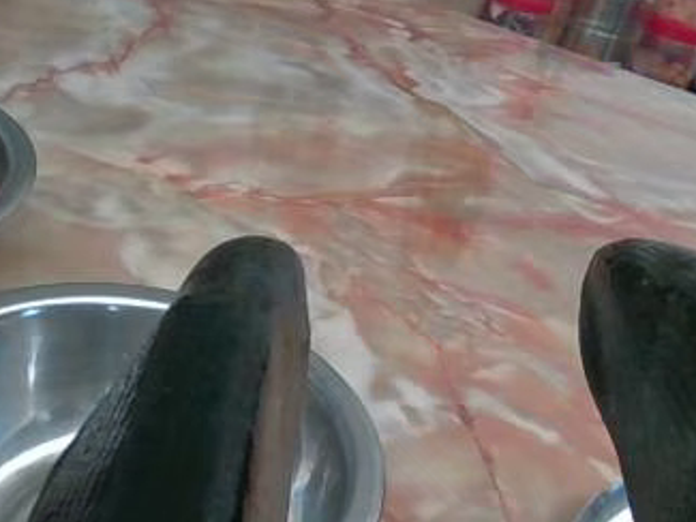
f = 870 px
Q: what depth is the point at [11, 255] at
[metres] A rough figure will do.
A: Depth: 0.30 metres.
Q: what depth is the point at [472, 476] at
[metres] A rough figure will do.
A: Depth: 0.26 metres.
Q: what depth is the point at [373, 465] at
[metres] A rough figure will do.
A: Depth: 0.20 metres.
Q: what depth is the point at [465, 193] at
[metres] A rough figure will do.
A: Depth: 0.46 metres.
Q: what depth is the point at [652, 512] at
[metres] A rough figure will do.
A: Depth: 0.08 metres.
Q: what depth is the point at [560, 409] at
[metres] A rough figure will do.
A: Depth: 0.30 metres.
